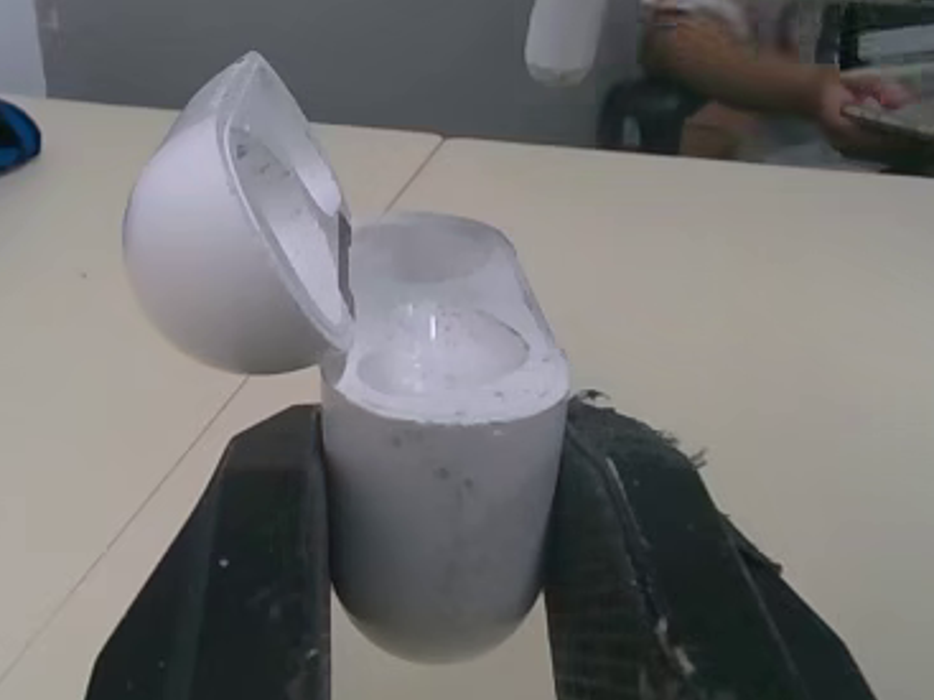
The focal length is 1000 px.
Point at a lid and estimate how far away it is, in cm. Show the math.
Pixel: (235, 220)
Endpoints: (177, 119), (301, 367)
Apparent size = sqrt((301 - 177)^2 + (367 - 119)^2) = 277 px
Physical size ≈ 2.2 cm
Distance from the camera = focal length * physical size / apparent size = 1000 * 2.2 / 277 = 7.9 cm
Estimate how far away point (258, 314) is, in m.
0.077
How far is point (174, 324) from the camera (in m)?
0.079
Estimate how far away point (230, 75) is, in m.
0.086
